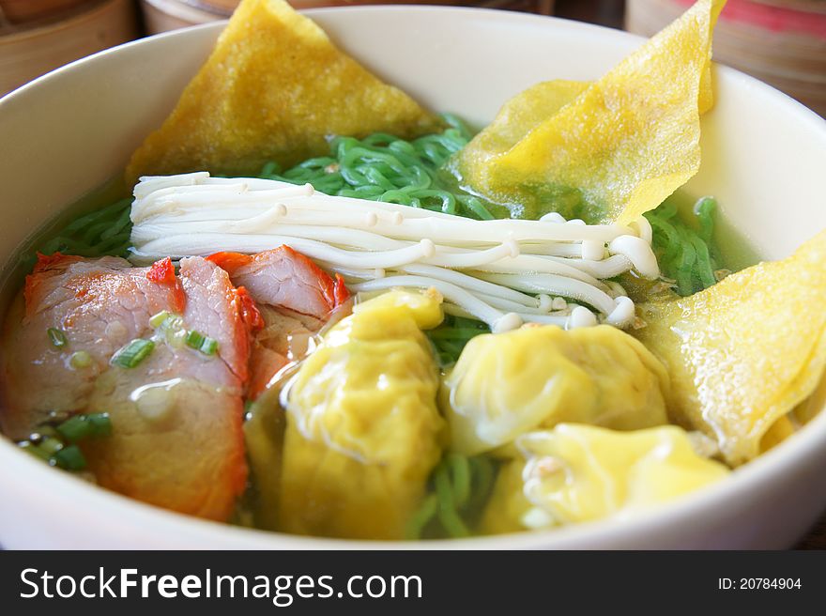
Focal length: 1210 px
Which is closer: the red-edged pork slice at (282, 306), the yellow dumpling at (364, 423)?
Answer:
Should be the yellow dumpling.
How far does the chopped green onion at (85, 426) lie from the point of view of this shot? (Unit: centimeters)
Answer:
About 23.1 centimeters.
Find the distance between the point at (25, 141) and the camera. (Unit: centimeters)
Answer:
Looks like 28.6 centimeters.
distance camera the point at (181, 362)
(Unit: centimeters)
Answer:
That's 24.4 centimeters.
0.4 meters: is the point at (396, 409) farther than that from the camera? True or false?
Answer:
false
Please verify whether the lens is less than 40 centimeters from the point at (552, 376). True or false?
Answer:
true
